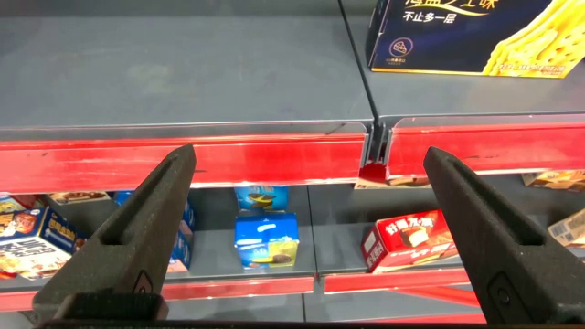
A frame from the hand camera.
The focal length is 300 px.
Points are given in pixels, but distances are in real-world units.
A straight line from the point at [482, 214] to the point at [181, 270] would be 0.561 metres long.
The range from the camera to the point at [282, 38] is 0.266 metres.
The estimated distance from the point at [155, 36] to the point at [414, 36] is 0.216 metres.
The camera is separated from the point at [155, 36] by 0.264 metres.
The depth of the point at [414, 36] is 0.218 metres.
